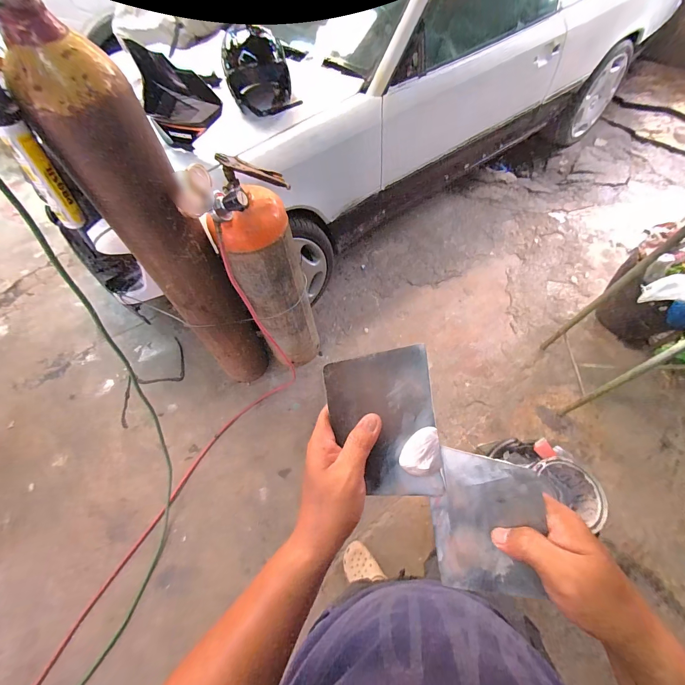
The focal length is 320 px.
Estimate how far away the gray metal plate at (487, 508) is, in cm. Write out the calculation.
Edge pixels: (488, 457), (488, 592)
True size ≈ 12.1 cm
Apparent size = 592 − 457 = 135 px
Depth = focal length × true size / apparent size = 320 × 12.1 / 135 = 28.7 cm
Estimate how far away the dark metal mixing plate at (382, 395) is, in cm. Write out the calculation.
Edge pixels: (374, 353), (392, 495)
True size ≈ 13.5 cm
Apparent size = √((392 − 374)² + (495 − 353)²) = 143 px
Depth = focal length × true size / apparent size = 320 × 13.5 / 143 = 30.2 cm
